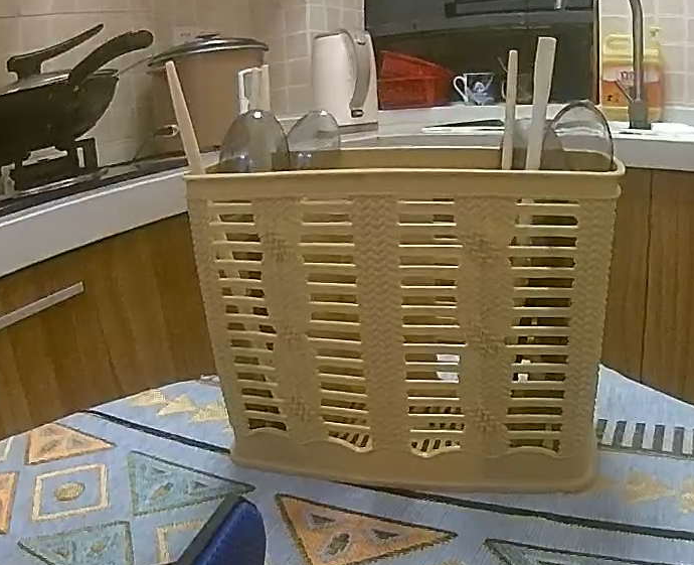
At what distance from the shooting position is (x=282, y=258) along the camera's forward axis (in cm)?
26.5

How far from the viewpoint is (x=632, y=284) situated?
3.293 feet

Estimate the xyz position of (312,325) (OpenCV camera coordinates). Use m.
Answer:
(-0.015, 0.018, 0.271)

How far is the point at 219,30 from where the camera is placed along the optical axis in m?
1.57

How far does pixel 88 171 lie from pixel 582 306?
90.0 centimetres

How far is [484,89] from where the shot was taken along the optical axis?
164.9cm

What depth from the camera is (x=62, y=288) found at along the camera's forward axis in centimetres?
66.7

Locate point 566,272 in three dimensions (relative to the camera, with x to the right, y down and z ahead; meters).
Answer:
(0.086, -0.005, 0.232)

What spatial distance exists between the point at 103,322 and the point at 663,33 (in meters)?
1.40

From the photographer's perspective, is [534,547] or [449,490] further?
[449,490]

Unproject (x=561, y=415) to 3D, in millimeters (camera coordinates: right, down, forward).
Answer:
(93, 58, 254)

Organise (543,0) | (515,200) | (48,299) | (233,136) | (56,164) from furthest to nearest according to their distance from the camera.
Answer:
1. (543,0)
2. (56,164)
3. (48,299)
4. (233,136)
5. (515,200)

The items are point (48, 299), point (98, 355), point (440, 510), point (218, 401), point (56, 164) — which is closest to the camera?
point (440, 510)

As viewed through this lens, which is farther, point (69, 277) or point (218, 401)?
point (69, 277)

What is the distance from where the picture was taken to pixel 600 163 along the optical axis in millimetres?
251

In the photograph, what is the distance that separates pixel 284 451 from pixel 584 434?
0.15 metres

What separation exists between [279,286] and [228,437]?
0.12 metres

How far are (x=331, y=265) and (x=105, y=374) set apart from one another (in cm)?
56.7

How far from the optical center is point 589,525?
237 millimetres

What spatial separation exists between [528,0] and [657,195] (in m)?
0.89

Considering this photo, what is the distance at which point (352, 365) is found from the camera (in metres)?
0.27

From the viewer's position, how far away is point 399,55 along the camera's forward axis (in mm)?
1749

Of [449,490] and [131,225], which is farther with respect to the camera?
[131,225]
